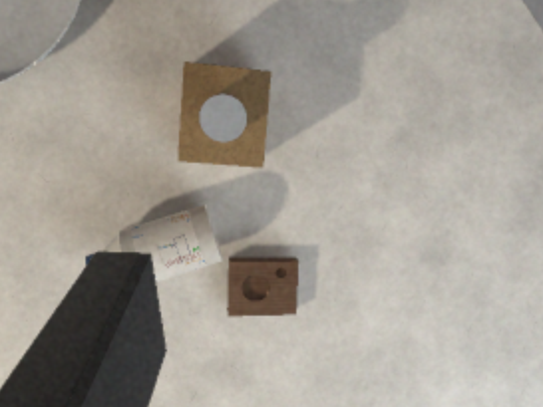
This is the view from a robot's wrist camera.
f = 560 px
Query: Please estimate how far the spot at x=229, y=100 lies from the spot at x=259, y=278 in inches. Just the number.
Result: 8
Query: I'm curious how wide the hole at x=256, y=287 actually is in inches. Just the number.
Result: 1
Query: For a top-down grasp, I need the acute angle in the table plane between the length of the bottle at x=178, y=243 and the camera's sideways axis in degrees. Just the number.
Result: 16
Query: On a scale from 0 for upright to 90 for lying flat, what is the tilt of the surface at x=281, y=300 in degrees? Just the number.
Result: 90
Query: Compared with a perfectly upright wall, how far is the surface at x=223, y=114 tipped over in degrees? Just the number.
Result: 90
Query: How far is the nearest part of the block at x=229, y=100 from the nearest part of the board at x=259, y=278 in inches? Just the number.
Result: 4
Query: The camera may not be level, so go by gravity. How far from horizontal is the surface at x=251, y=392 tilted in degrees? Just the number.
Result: 0
